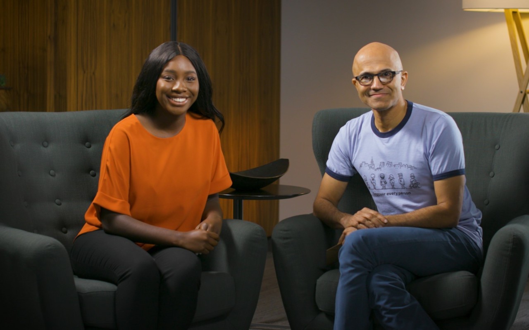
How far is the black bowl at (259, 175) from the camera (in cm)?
435.5
